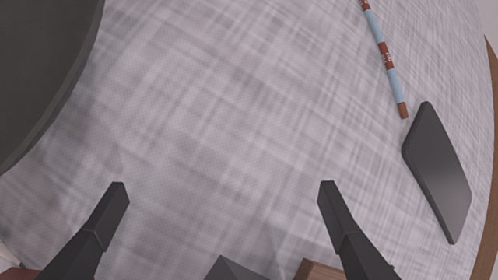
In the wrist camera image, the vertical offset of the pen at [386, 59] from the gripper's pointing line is 4.9 centimeters up.
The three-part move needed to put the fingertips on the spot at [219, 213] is 0.3 centimeters to the left, 2.7 centimeters down and 1.7 centimeters forward.
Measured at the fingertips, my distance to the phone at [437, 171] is 21.3 centimeters.
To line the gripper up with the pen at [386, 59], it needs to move 13.7 centimeters to the right.
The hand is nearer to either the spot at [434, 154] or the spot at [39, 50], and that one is the spot at [39, 50].
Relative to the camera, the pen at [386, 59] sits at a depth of 18.8 centimeters.
